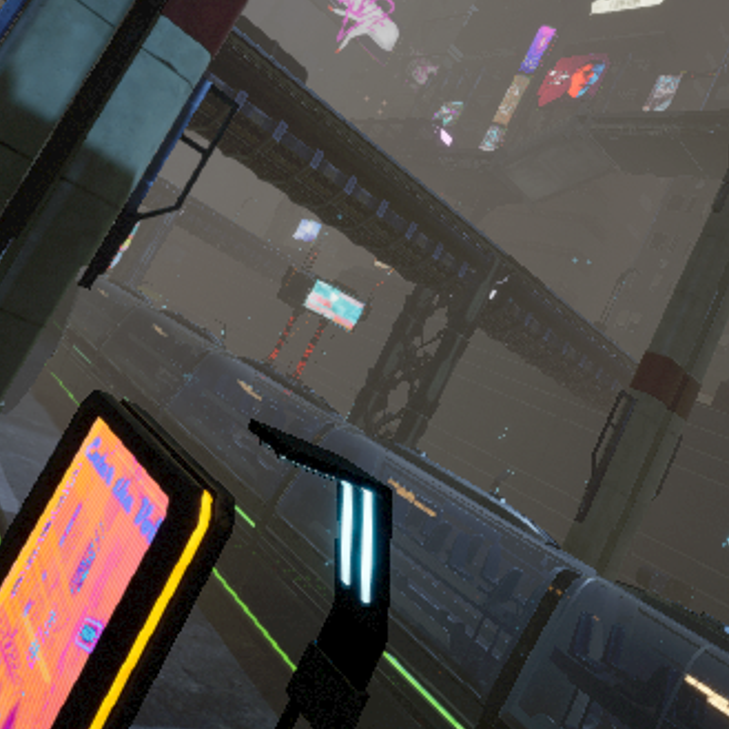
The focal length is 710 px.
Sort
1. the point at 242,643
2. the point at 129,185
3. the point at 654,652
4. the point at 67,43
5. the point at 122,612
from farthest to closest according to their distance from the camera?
the point at 654,652 > the point at 242,643 > the point at 129,185 > the point at 67,43 > the point at 122,612

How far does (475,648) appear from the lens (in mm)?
16611

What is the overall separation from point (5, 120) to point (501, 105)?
6326 cm

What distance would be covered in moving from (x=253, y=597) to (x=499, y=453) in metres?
20.9

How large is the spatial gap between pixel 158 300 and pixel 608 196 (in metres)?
46.0

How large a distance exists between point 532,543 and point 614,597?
15.6 ft

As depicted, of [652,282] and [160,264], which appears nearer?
[652,282]

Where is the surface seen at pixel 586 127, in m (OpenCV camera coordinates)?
(13.72, -14.69, 41.60)

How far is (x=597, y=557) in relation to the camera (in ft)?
59.9

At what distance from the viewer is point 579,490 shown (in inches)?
1310

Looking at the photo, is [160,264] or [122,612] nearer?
[122,612]

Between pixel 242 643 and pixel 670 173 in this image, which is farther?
pixel 670 173

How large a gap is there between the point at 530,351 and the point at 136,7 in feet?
69.8

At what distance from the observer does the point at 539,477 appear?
35.3 meters

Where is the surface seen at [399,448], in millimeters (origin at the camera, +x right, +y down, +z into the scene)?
(953, 2057, 18452)

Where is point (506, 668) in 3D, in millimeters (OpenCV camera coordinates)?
(2563, 5306, 13200)

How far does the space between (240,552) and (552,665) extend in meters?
8.96

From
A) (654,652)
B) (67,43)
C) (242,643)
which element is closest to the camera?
(67,43)

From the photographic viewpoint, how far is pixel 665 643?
27.8 metres

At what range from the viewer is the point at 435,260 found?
886 inches

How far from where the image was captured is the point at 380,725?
14.7m

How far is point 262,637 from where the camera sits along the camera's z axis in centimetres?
1956

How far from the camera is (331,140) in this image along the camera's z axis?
1905cm
